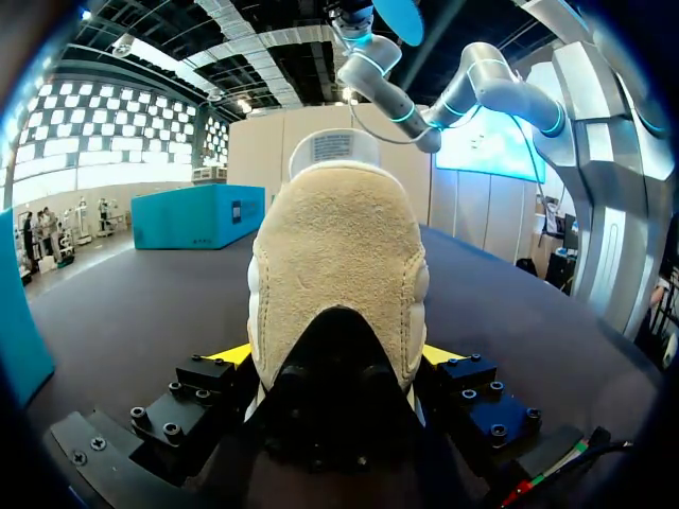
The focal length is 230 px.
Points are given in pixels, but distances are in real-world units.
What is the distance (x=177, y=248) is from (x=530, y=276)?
76.1cm

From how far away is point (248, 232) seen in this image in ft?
2.00

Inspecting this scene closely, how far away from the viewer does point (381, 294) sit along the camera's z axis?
0.244 ft

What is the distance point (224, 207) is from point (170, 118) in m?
6.36

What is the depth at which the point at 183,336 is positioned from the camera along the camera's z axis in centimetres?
15.3

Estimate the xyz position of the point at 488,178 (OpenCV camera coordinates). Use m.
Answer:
(1.722, -0.925, 2.021)

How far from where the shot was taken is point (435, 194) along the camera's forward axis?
6.792 feet

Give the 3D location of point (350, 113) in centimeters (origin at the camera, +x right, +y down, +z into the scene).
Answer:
(13.4, -152.7, 199.5)

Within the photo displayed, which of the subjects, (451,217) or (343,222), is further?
(451,217)

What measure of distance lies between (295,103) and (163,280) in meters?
6.33

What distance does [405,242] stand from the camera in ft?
0.25

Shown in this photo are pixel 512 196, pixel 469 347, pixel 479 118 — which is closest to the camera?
pixel 469 347

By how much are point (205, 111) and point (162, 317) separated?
23.609ft

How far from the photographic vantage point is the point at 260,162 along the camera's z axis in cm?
233.5

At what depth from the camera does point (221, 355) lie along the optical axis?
3.36 inches

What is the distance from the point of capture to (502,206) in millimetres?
2076

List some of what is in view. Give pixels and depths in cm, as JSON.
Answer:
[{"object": "shoe", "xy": [337, 266], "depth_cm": 7.4}]

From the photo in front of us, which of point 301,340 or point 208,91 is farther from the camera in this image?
point 208,91
